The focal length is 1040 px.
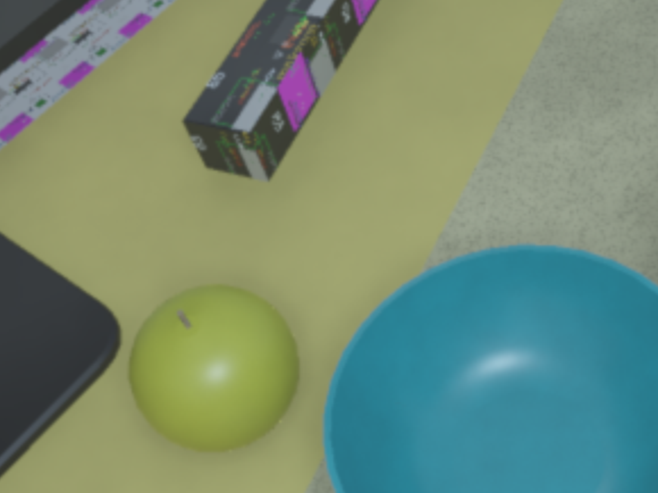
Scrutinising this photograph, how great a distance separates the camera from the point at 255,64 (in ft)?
1.86

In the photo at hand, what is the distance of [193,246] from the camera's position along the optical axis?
551 millimetres

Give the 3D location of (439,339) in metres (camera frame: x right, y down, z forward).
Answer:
(0.048, 0.040, 0.450)

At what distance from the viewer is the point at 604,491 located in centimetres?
40.9

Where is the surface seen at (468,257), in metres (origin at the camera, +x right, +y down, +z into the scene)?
(0.059, 0.005, 0.440)

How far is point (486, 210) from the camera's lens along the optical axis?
0.52 metres

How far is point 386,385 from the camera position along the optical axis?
43.9 centimetres

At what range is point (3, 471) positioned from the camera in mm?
491

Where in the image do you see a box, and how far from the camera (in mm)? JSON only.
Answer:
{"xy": [296, 42], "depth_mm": 569}

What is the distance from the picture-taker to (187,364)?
42.6cm

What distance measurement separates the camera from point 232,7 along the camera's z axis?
66.3 centimetres
